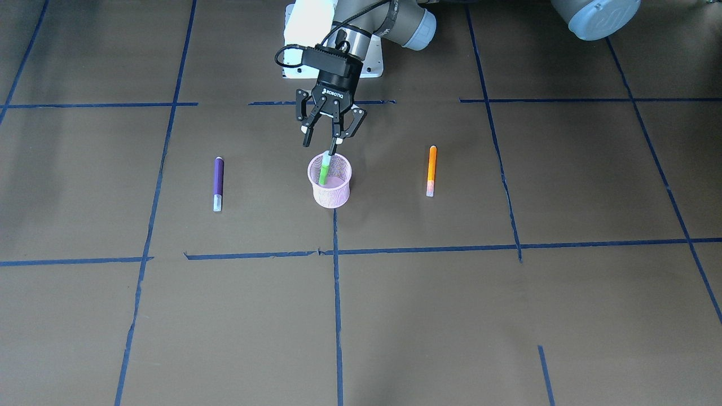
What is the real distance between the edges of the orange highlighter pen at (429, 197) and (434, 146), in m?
0.131
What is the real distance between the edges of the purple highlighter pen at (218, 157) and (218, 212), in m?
0.133
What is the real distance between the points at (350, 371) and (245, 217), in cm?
38.9
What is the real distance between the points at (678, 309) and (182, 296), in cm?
102.4
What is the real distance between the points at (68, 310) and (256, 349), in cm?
38.0
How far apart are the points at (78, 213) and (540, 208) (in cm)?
102.7
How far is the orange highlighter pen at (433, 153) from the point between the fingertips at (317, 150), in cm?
31.2
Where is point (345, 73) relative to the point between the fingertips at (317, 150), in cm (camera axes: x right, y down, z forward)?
5.7, -12.7, -6.8
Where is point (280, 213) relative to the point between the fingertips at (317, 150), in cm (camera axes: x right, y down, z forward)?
-9.6, 12.6, 10.5
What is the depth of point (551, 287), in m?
0.823
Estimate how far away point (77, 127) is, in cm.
92.8
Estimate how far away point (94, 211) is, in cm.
84.6
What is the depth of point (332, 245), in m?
0.842
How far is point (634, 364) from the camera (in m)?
0.764
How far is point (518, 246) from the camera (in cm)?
85.5
